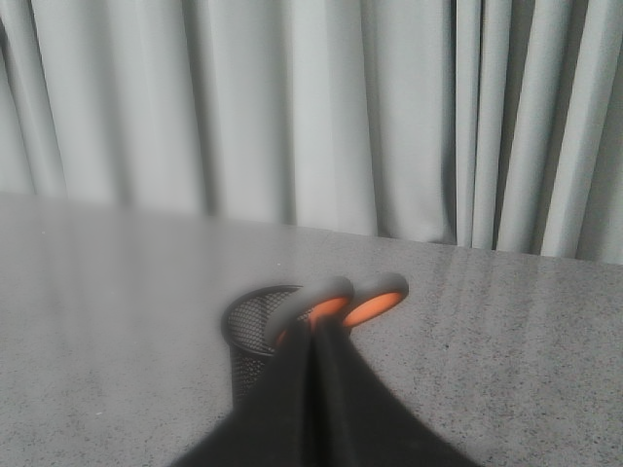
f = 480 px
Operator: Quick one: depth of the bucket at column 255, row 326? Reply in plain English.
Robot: Depth: 0.338 metres.
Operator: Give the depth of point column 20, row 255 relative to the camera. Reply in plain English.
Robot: The camera is 0.639 metres from point column 20, row 255.
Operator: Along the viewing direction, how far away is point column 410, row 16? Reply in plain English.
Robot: 0.640 metres, roughly.
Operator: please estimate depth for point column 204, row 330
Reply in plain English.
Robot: 0.478 metres.
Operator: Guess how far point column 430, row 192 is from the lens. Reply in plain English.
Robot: Depth: 0.714 metres.
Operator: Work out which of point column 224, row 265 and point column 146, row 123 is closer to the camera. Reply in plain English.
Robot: Point column 224, row 265 is the nearer one.
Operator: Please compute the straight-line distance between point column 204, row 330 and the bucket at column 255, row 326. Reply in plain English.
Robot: Around 0.159 metres, point to point.
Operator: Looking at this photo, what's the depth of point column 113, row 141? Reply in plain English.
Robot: It's about 0.806 metres away.
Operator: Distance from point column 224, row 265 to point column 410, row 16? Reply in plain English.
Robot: Roughly 0.412 metres.
